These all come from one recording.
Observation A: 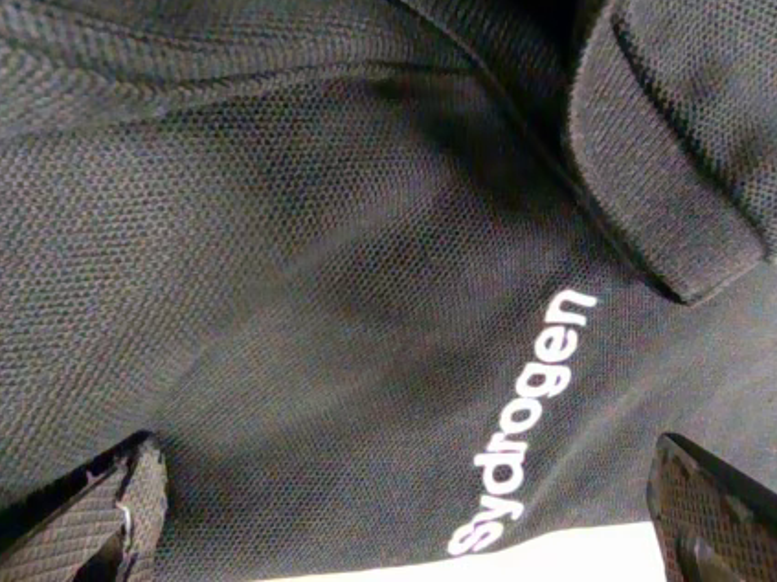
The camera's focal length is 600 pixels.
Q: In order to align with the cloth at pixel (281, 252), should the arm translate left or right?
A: left
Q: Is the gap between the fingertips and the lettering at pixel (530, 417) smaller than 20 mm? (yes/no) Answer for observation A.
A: no
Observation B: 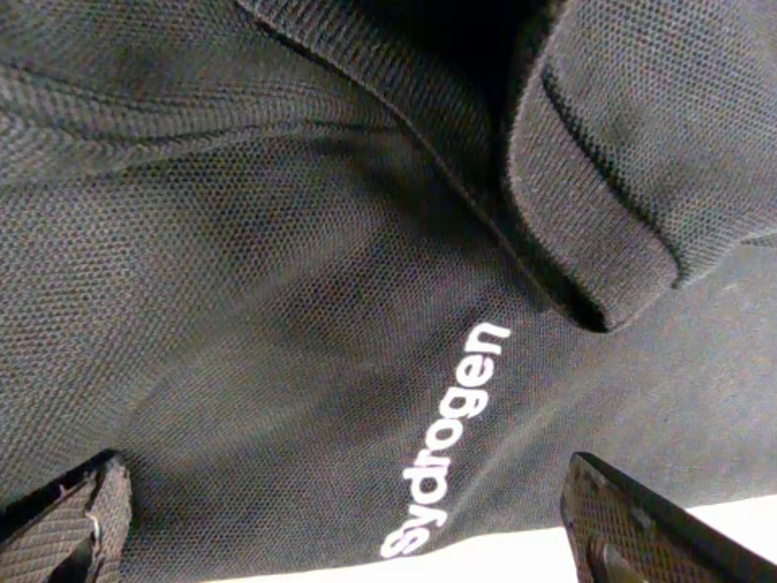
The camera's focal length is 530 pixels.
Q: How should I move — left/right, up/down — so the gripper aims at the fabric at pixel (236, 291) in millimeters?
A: 18 left; 32 up
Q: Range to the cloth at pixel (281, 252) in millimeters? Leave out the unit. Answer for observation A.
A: 90
